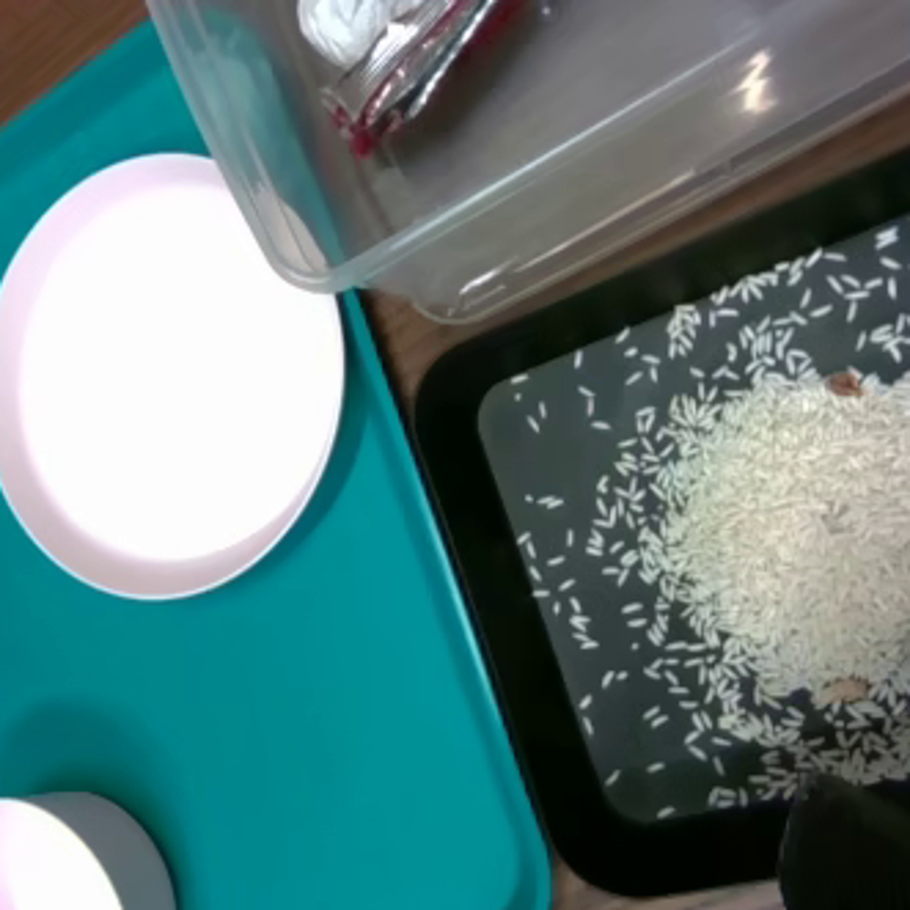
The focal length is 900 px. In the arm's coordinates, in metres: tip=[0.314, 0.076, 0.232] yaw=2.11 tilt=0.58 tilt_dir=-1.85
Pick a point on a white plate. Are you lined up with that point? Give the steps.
White plate: at (160, 358)
Spot straight below the gripper: (632, 579)
Offset right in the image ~ -0.201 m
Offset up in the image ~ 0.087 m
Image right, in the arm's axes = (cos(yaw), sin(yaw)) = (cos(2.11), sin(2.11)) = (-0.513, 0.858)
Image up, in the arm's axes = (-sin(yaw), cos(yaw)) = (-0.858, -0.513)
Move = offset right * image right + offset up * image up = -0.201 * (-0.513, 0.858) + 0.087 * (-0.858, -0.513) = (0.028, -0.217) m
Target = tip + move = (0.314, 0.076) + (0.028, -0.217) = (0.342, -0.141) m
Length of the move = sqrt(0.028**2 + (-0.217)**2) = 0.219 m
Lined up (within 0.02 m)? 0.219 >= 0.02, so no
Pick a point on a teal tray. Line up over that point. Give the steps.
Teal tray: at (265, 710)
Spot straight below the gripper: (632, 579)
Offset right in the image ~ -0.149 m
Offset up in the image ~ -0.064 m
Image right, in the arm's axes = (cos(yaw), sin(yaw)) = (cos(2.11), sin(2.11)) = (-0.513, 0.858)
Image up, in the arm's axes = (-sin(yaw), cos(yaw)) = (-0.858, -0.513)
Move = offset right * image right + offset up * image up = -0.149 * (-0.513, 0.858) + (-0.064) * (-0.858, -0.513) = (0.131, -0.095) m
Target = tip + move = (0.314, 0.076) + (0.131, -0.095) = (0.445, -0.019) m
Length of the move = sqrt(0.131**2 + (-0.095)**2) = 0.162 m
Lined up to begin with (within 0.02 m)? 0.162 >= 0.02, so no
